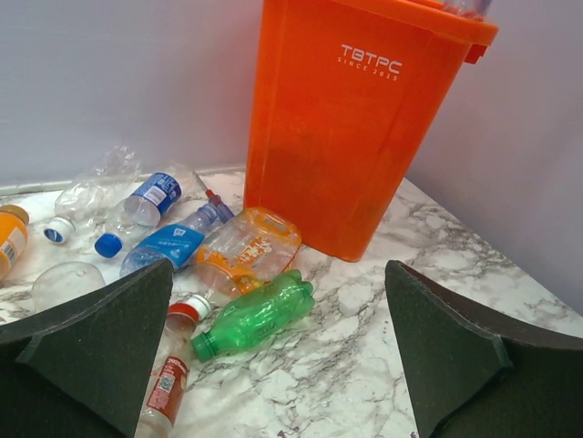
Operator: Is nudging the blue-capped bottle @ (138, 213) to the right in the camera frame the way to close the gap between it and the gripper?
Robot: Yes
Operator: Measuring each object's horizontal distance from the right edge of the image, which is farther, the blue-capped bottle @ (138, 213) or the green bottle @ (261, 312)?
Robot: The blue-capped bottle
